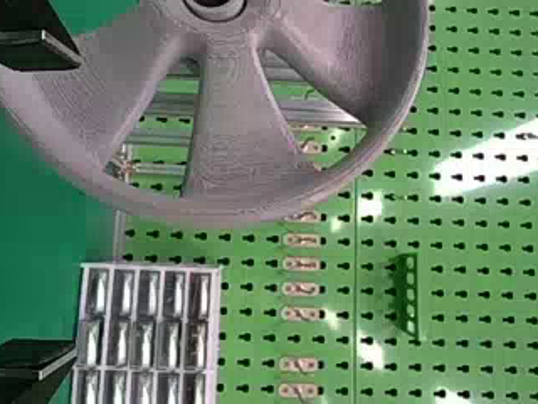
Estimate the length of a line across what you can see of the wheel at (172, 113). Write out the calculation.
Actual span ≈ 22.8 cm
Opposite edges: (10, 113), (406, 113)
Span in the image = 406 - 10 = 396 px
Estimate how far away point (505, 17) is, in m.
0.838
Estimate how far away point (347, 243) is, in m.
0.767
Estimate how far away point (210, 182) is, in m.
0.229
